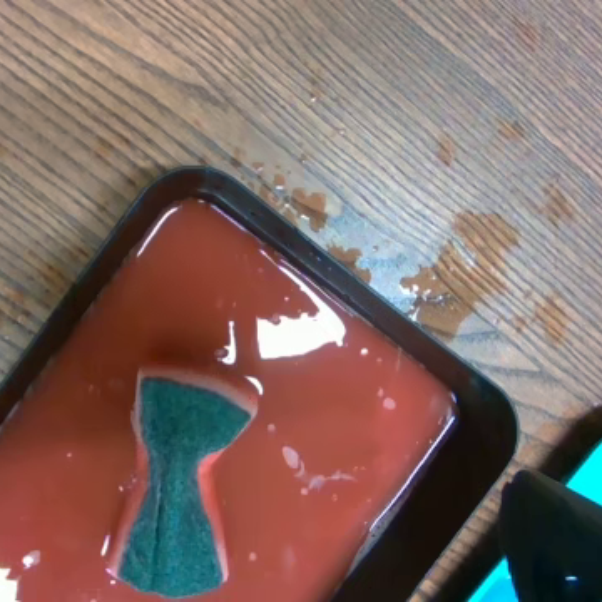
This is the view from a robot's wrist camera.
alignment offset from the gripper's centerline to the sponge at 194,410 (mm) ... left 18, down 65
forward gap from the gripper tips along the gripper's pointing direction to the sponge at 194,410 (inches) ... 4.3
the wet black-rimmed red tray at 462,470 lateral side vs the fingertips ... right
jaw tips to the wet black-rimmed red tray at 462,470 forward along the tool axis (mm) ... 121
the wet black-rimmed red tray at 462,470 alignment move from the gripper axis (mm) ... right 104, down 109
